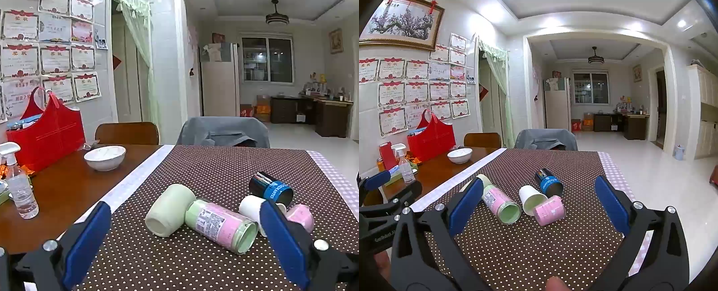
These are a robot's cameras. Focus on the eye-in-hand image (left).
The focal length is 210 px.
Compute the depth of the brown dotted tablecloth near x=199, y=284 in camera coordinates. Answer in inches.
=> 10.5 inches
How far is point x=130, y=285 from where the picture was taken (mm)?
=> 268 millimeters
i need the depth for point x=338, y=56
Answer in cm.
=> 315.8 centimeters
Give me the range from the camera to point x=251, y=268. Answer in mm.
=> 286 millimeters
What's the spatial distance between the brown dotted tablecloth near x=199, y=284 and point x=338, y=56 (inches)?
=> 196.6 inches
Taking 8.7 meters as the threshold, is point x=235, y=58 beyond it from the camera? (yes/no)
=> no
